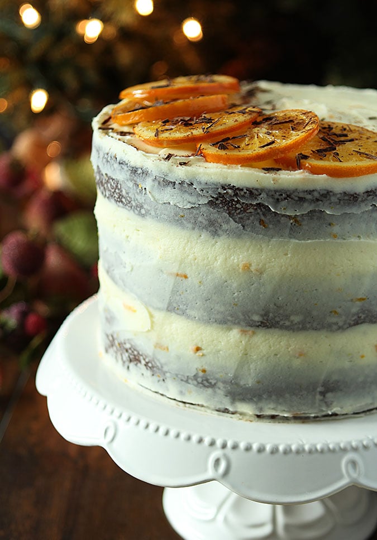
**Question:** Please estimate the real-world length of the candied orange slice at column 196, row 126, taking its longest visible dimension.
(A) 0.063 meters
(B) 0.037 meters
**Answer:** (A)

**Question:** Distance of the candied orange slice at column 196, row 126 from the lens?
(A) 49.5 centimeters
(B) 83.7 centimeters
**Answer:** (A)

